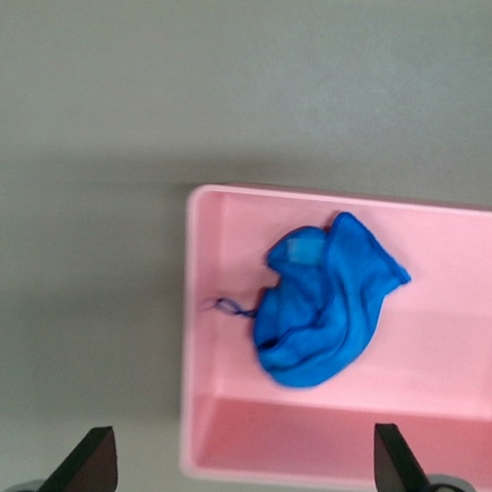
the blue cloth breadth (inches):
6.0
